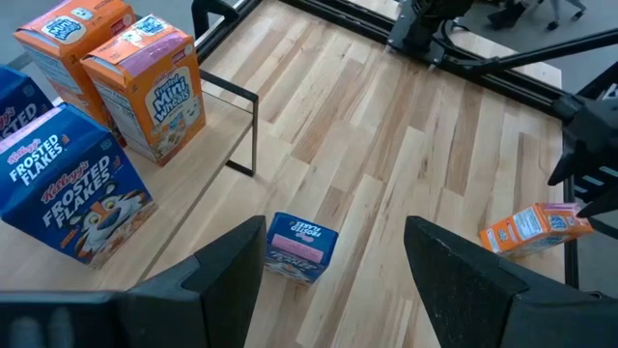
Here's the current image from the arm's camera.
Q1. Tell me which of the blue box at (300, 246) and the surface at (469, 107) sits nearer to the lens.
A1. the blue box at (300, 246)

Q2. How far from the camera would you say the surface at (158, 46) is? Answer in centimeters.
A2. around 23.5 cm

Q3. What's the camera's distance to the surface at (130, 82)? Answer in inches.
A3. around 8.7 in

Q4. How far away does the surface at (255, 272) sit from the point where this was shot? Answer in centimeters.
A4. around 9.1 cm

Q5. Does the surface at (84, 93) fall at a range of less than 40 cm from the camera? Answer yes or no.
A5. yes

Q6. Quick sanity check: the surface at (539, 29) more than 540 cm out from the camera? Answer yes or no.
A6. no

